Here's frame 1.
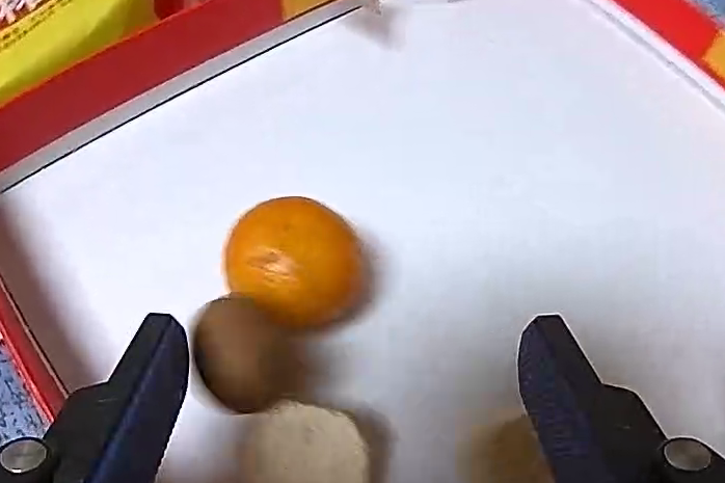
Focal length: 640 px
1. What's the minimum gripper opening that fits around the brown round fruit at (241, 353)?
2.6 cm
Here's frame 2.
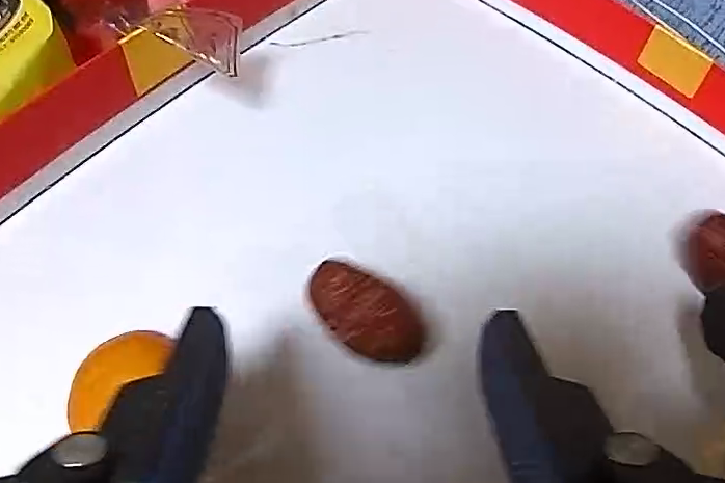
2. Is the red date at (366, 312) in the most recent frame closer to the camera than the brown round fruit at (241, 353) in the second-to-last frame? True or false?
false
